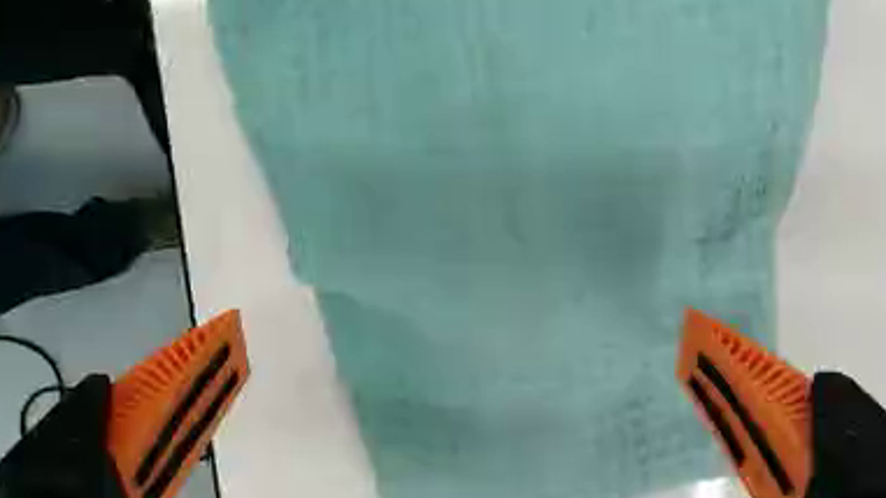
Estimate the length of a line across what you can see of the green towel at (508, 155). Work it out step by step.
Real size ≈ 17.9 cm
Edges: (252, 141), (793, 171)
Apparent size = √((793 - 252)² + (171 - 141)²) = 542 px
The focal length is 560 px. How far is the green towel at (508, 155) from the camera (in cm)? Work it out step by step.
Distance = focal length · real size / apparent size = 560 · 17.9 / 542 = 18.5 cm
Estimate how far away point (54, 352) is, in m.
1.062
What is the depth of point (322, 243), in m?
0.189
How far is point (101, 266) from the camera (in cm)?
82.3
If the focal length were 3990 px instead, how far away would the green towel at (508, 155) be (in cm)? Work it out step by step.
Distance = focal length · real size / apparent size = 3990 · 17.9 / 542 = 131.8 cm
